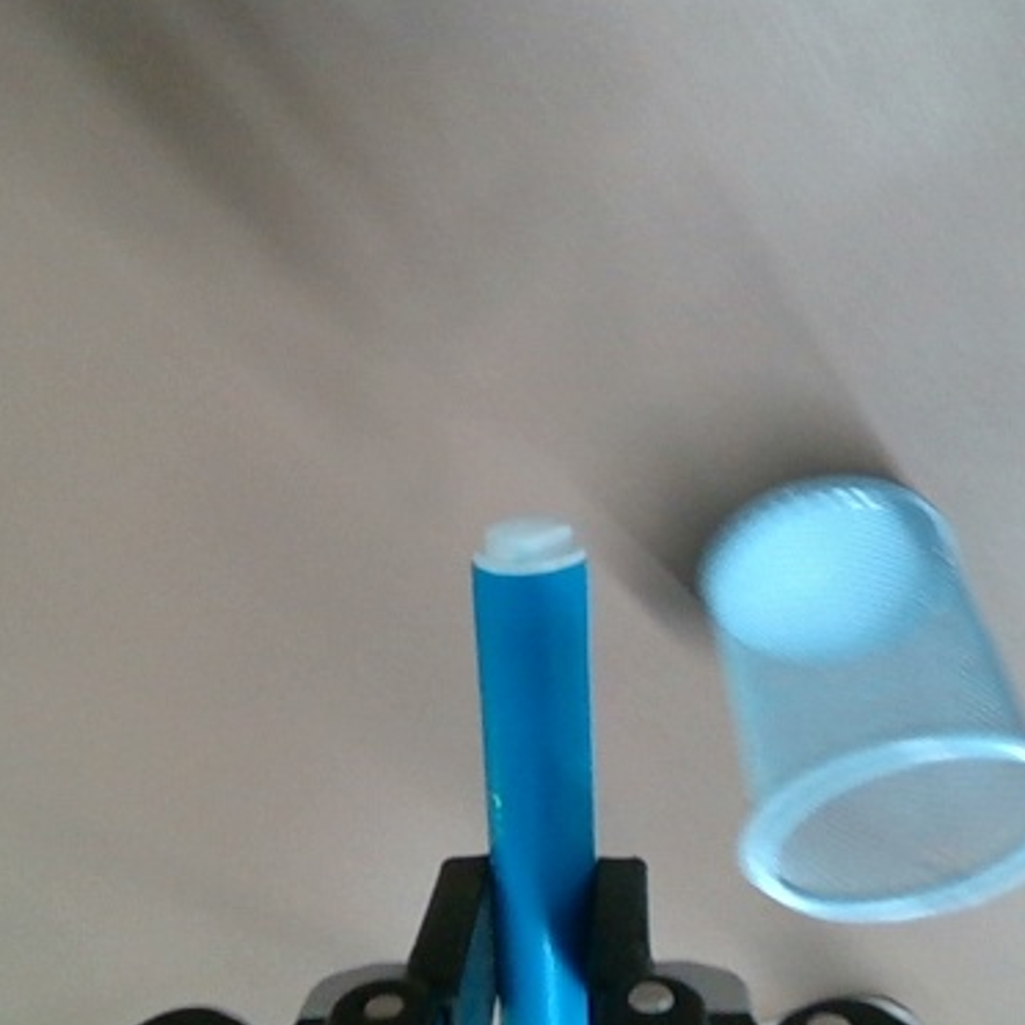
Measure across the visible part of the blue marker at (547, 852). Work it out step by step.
Real size ≈ 1.3 cm
Endpoints: (493, 855), (595, 851)
Size in pixels = √((595 − 493)² + (855 − 851)²) = 102 px
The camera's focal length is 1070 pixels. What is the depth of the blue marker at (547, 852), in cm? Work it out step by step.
Depth = focal length × real size ÷ size in pixels = 1070 × 1.3 ÷ 102 = 13.6 cm
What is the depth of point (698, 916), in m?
0.51
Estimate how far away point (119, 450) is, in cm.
29.5
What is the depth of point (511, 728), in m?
0.14
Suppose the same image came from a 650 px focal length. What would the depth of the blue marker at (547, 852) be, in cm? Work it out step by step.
Depth = focal length × real size ÷ size in pixels = 650 × 1.3 ÷ 102 = 8.3 cm
